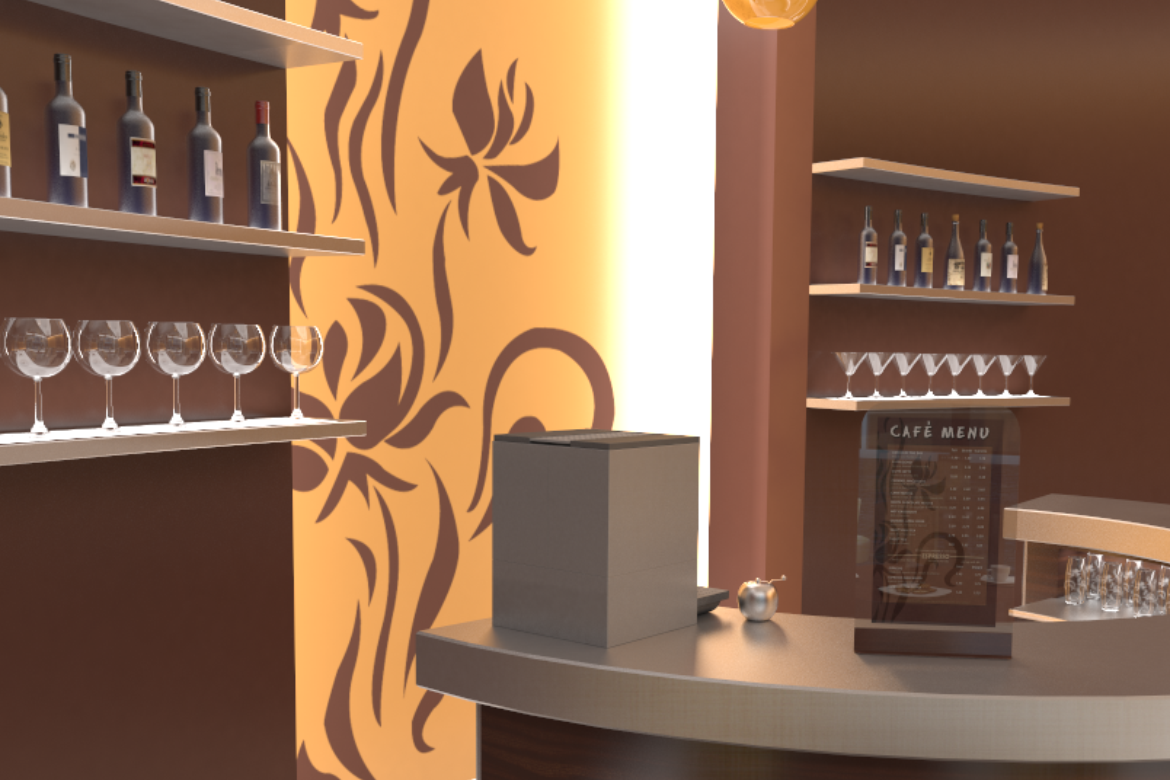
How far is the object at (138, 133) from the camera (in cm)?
259.7
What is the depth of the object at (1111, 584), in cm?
390.6
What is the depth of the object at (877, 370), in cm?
493.2
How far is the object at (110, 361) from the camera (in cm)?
256.8
